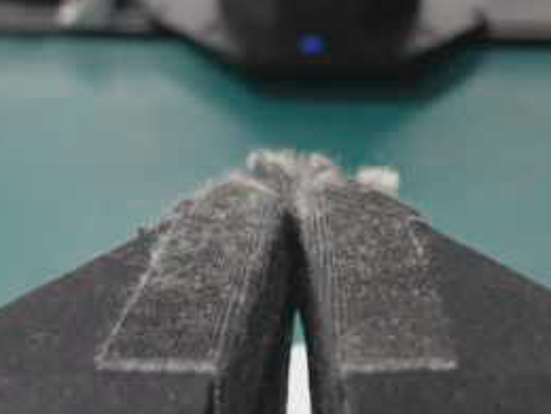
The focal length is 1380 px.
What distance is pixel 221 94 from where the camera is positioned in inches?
30.62

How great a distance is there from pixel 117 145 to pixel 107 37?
0.12 meters

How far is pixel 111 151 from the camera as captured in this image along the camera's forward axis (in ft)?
2.37

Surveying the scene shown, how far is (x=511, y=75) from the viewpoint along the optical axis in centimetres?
80.1

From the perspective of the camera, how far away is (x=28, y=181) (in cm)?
69.9

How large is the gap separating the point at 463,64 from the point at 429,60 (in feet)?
0.09

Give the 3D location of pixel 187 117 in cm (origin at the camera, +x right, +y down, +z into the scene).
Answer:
(-4.8, -4.9, 75.4)

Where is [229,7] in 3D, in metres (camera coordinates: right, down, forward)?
(-0.025, -0.111, 0.763)

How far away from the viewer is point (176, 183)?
2.287 ft

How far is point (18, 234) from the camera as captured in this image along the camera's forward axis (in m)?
0.66

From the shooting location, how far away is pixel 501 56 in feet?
2.69

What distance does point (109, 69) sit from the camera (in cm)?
80.3

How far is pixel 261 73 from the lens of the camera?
77.0 centimetres

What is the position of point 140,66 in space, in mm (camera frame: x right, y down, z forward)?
(-79, -82, 805)
